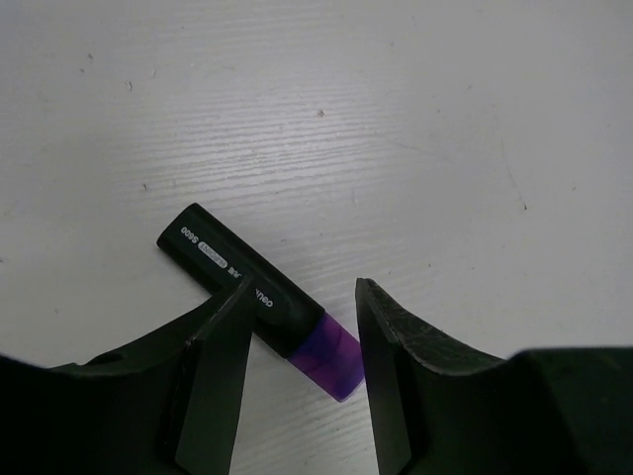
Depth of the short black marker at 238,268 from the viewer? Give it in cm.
15.9 cm from the camera.
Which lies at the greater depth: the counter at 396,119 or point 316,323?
The counter at 396,119, it's more distant.
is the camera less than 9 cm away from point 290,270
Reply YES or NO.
NO
